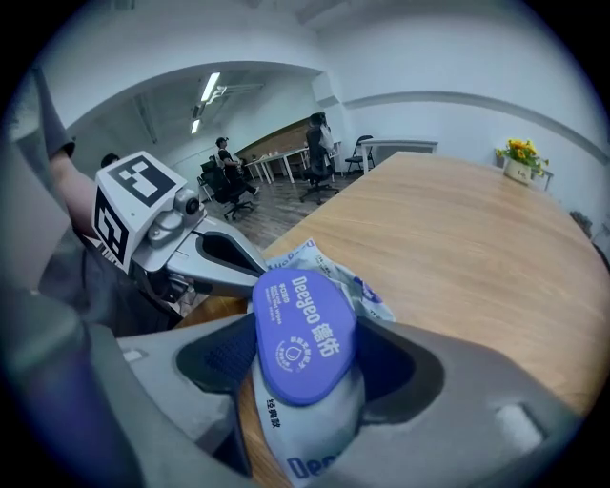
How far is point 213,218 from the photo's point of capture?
0.16m

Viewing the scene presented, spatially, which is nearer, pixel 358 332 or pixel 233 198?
pixel 358 332

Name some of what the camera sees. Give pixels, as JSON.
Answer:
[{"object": "soft grey wet-wipe pack", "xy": [320, 454]}]

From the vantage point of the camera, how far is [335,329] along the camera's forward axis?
8.4cm

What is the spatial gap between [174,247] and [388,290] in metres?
0.21

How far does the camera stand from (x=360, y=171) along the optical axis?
2702 mm

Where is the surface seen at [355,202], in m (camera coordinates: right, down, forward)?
(0.099, -0.088, 0.281)

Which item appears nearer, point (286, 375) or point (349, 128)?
point (286, 375)

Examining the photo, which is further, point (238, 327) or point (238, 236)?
point (238, 236)

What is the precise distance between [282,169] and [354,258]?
4831 mm

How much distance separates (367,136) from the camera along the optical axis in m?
2.15

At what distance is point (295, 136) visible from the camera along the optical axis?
3.09 m

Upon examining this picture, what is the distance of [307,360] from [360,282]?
0.07 metres

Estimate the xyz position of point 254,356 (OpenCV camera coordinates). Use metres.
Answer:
(-0.036, 0.075, 0.079)

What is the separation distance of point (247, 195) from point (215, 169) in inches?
51.16

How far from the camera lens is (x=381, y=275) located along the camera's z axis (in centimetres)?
14.4

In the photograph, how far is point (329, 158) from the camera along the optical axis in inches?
72.35

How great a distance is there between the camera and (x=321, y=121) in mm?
1421
